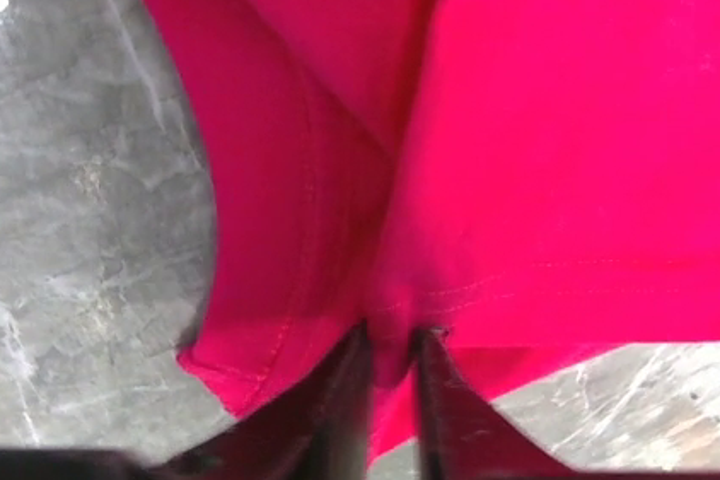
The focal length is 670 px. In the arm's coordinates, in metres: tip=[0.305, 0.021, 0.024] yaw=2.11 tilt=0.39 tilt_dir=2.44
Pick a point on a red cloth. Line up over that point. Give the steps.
Red cloth: pixel (560, 105)
Going straight down, the gripper lands at: (392, 341)
Offset right in the image ≈ 0.036 m
Offset up in the image ≈ 0.049 m
Image right, in the arm's axes = (cos(yaw), sin(yaw)) = (cos(2.11), sin(2.11)) = (-0.513, 0.858)
Image up, in the arm's axes = (-sin(yaw), cos(yaw)) = (-0.858, -0.513)
Move = offset right * image right + offset up * image up = 0.036 * (-0.513, 0.858) + 0.049 * (-0.858, -0.513) = (-0.061, 0.006) m
New position = tip + move = (0.305, 0.021) + (-0.061, 0.006) = (0.244, 0.027) m
Length of the move = sqrt((-0.061)^2 + 0.006^2) = 0.061 m
Lined up already (within 0.02 m)? 0.061 >= 0.02, so no
